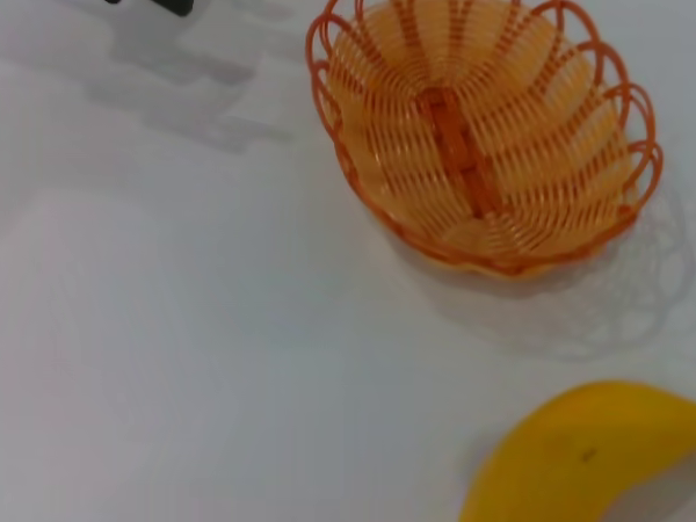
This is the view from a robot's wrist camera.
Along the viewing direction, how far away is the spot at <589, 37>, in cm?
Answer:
The camera is 36.7 centimeters from the spot at <589, 37>.
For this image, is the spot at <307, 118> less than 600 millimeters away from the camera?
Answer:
Yes.
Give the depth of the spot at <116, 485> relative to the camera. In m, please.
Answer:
Roughly 0.250 meters from the viewpoint.
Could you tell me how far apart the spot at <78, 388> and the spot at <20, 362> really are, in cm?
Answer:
Roughly 2.8 centimeters.
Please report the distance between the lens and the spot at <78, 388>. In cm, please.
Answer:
Roughly 27.2 centimeters from the viewpoint.
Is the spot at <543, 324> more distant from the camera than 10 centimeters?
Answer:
Yes.
